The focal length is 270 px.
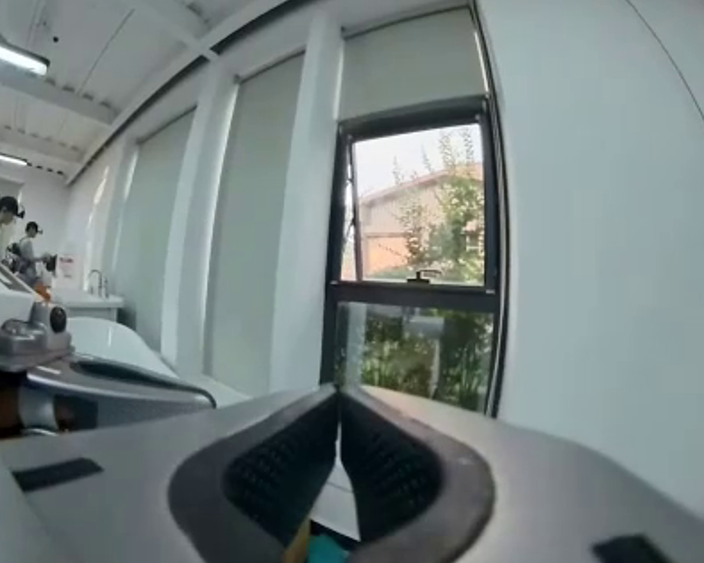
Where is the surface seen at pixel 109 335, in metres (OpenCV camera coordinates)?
(-1.660, 0.411, 1.471)

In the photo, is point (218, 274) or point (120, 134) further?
point (120, 134)

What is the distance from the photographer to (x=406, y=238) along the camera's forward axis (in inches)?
49.63

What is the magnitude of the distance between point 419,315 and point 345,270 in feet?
1.430

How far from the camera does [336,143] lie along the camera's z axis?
1.225 meters

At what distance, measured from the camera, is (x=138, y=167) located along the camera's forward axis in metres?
2.196

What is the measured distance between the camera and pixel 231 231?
149.6cm

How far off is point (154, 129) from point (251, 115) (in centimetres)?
160.4

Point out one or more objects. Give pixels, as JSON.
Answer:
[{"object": "bare panes", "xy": [415, 276]}]

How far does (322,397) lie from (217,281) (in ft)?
5.356

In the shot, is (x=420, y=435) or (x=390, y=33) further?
(x=390, y=33)

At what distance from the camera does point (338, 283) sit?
1240mm

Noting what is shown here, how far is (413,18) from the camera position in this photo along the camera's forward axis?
3.353 ft

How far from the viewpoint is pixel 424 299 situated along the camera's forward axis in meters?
1.072

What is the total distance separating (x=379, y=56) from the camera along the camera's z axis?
3.643ft

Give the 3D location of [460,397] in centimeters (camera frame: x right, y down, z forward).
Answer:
(52.6, 57.4, 123.7)

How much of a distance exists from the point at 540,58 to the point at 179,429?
1174 millimetres

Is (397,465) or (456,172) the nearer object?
(397,465)
